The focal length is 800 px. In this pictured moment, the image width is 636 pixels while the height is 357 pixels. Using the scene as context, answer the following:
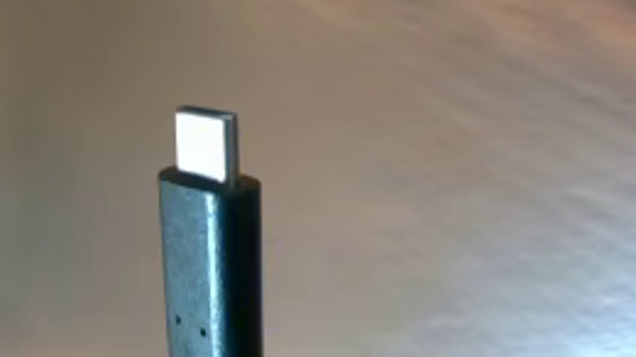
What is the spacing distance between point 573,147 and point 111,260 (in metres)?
0.16

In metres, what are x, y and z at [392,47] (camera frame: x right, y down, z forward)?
(0.015, -0.027, 0.166)

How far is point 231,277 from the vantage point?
0.08 m

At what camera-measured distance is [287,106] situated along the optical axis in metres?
0.19

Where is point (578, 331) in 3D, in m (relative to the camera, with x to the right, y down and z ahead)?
(0.043, 0.026, 0.141)

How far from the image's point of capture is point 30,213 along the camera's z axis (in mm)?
291

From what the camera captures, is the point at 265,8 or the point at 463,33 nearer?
the point at 463,33

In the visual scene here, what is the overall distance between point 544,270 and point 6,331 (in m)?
0.24

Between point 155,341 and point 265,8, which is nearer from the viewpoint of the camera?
point 265,8

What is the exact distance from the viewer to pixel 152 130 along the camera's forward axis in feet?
0.75

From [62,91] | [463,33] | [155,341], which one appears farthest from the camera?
[62,91]

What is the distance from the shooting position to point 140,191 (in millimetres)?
236

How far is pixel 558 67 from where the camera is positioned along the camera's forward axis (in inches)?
5.57

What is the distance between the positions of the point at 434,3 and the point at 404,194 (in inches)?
1.50

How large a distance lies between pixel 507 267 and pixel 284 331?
6.3 centimetres

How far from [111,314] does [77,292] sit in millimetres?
24

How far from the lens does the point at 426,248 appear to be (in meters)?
0.16

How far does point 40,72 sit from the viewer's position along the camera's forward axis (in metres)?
0.28

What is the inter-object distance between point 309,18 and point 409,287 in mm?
64

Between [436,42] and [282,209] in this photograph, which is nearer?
[436,42]

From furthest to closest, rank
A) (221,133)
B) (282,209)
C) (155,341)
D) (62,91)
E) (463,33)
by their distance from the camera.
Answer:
(62,91) > (155,341) > (282,209) > (463,33) > (221,133)

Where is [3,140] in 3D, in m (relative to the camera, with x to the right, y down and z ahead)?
(-0.127, -0.015, 0.308)

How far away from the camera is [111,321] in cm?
25.1
